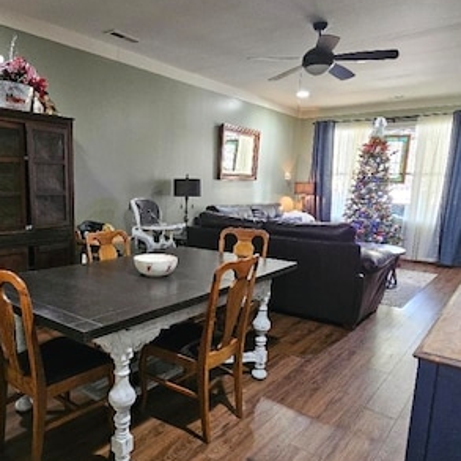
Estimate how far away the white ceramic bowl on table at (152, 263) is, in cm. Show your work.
Edge pixels: (133, 263), (178, 263)
Real size ≈ 24.1 cm
Size in the image = 178 − 133 = 45 px
Focal length ≈ 410 px
Distance = focal length × real size ÷ size in the image = 410 × 24.1 ÷ 45 = 219.6 cm
